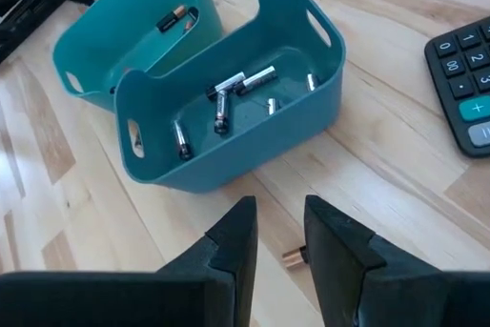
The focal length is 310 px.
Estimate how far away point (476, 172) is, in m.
0.230
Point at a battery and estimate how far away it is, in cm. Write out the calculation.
Pixel: (262, 77)
Opposite edges: (236, 91), (275, 71)
Apparent size = sqrt((275 - 236)^2 + (91 - 71)^2) = 44 px
Actual size: about 4.7 cm
Distance = focal length * actual size / apparent size = 310 * 4.7 / 44 = 33.1 cm
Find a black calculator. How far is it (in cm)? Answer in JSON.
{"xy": [487, 58], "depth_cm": 23.9}
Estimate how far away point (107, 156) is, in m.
0.395
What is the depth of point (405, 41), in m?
0.296
